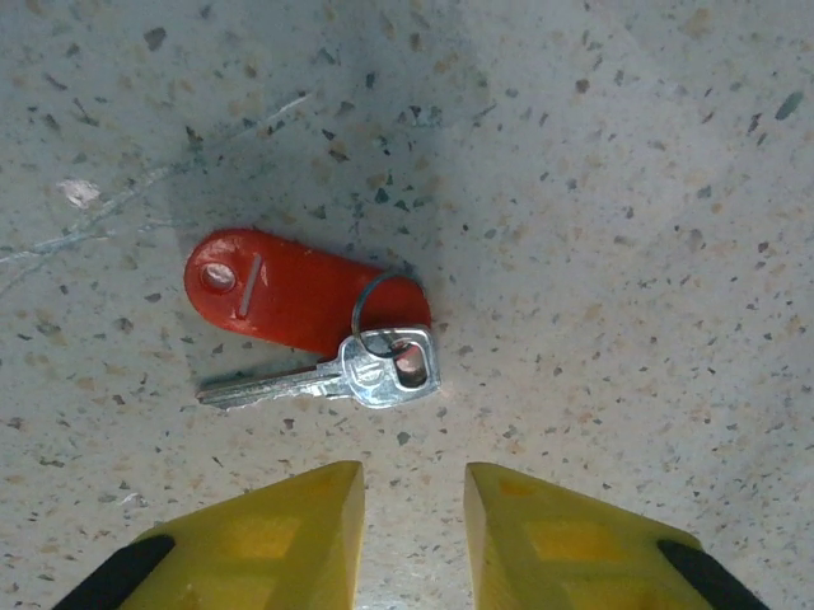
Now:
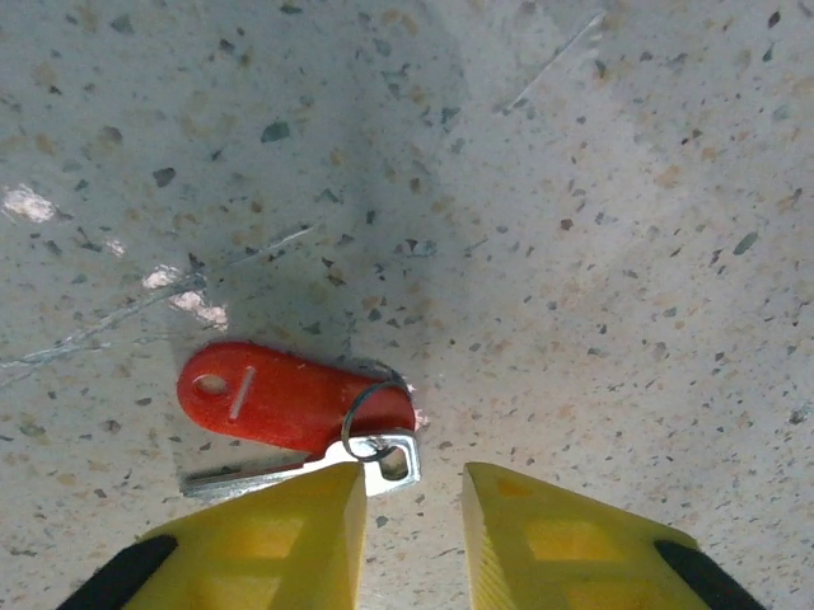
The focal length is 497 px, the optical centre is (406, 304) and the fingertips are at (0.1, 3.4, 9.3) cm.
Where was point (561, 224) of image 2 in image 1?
[577, 85]
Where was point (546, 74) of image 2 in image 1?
out of view
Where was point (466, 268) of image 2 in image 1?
[475, 140]
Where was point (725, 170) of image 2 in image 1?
[762, 13]
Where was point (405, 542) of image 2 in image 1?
[429, 462]
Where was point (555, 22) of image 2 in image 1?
out of view
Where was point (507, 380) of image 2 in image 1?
[527, 273]
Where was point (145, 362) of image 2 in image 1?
[151, 252]
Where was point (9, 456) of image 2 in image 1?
[29, 357]
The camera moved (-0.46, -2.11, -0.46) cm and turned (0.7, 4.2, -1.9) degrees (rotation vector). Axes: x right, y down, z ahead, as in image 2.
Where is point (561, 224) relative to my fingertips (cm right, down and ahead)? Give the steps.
Match in image 1: (577, 85)
Lens distortion: small
Without the rotation = (577, 85) rotated by (-0.7, -4.2, 1.9) degrees = (543, 102)
Shift in y = 102 − 224 = -122 px
Pixels from centre = 102 − 304 = -202 px
Depth = (focal length × move down − pixels from centre × move ahead) / shift = (497 × (-2.11) − (-202) × (-0.46)) / (-122) = (-1048.67 − 92.92) / (-122) = -1141.59 / (-122) = 9.4 cm
Right of the camera = (x − centre x) × depth / focal length = (561 − 406) × 9.4 / 497 = 2.9 cm
Down from the camera = (y − centre y) × depth / focal length = (224 − 304) × 9.4 / 497 = -1.5 cm
From the fingertips = (right, down, depth) − fingertips = (2.9, -1.5, 9.4) − (0.1, 3.4, 9.3) = (2.8, -4.9, 0.1) cm
Would the fingertips close on that exact spot? no
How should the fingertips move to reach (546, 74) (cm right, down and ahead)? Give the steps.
Match in image 1: out of view, so can't triangulate
Depth by eye ≈ 7.9 cm
Right of the camera = (x − centre x) × depth / focal length = (546 − 406) × 7.9 / 497 = 2.2 cm
Down from the camera = (y − centre y) × depth / focal length = (74 − 304) × 7.9 / 497 = -3.7 cm
From the fingertips = (right, down, depth) − fingertips = (2.2, -3.7, 7.9) − (0.1, 3.4, 9.3) = (2.1, -7.1, -1.4) cm
Would the fingertips close on that exact spot? no
